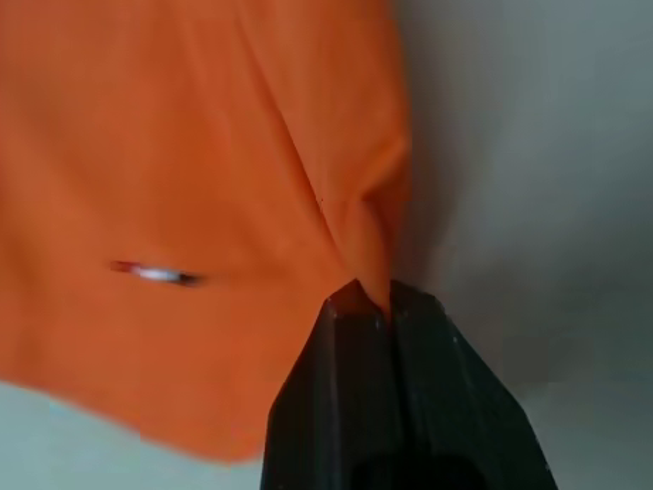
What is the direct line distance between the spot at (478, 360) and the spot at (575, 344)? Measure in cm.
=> 3.5 centimeters
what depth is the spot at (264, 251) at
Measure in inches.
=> 4.7 inches
